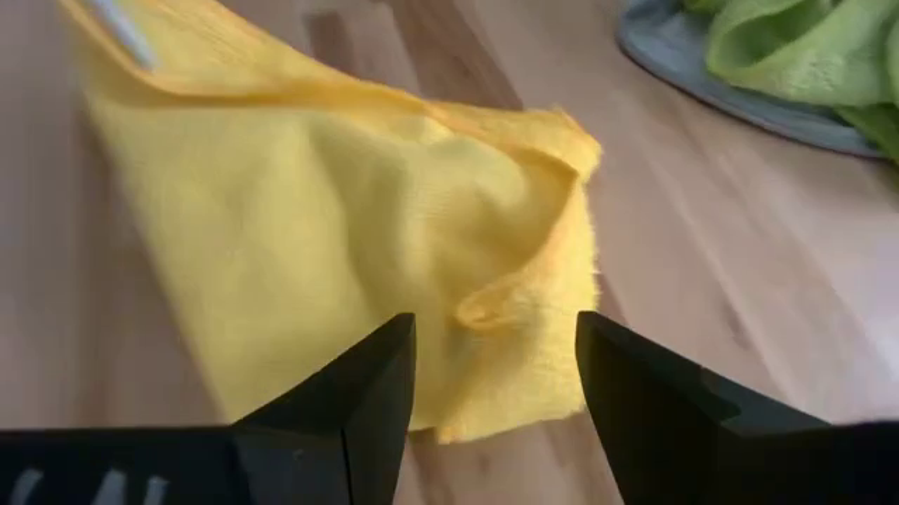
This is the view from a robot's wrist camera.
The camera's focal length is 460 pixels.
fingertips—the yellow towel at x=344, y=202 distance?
~8.7 cm
